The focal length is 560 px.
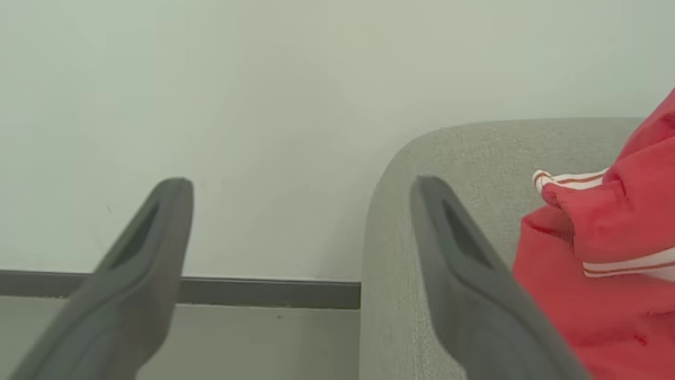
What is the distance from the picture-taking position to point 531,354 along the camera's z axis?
74mm

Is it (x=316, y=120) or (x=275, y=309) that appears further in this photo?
(x=275, y=309)

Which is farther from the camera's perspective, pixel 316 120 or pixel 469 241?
pixel 316 120

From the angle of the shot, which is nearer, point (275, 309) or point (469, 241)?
point (469, 241)

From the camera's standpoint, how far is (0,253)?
2.671 feet

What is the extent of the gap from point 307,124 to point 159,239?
0.57 meters

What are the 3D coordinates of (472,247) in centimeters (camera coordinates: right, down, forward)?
(2.3, 1.0, 9.5)

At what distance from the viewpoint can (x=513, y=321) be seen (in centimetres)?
7.9

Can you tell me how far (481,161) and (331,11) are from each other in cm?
23.2

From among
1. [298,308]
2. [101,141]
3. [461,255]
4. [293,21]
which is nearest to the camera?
[461,255]

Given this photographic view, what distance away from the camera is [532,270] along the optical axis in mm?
317

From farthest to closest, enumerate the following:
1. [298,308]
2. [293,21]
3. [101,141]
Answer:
[298,308] > [101,141] > [293,21]

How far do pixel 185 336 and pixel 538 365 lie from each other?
30.09 inches

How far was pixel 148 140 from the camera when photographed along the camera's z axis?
684 millimetres

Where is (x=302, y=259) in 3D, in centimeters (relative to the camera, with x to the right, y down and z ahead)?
(-4.9, 9.7, 76.9)

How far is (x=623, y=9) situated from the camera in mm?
549

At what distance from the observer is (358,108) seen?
2.084 feet

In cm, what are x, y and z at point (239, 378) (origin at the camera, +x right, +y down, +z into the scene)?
(-12.8, 24.4, 71.7)

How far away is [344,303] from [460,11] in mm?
433

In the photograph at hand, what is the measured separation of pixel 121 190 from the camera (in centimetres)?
73.1

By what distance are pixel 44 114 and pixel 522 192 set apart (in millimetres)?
574

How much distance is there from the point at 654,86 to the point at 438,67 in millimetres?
227

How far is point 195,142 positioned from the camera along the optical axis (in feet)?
2.23
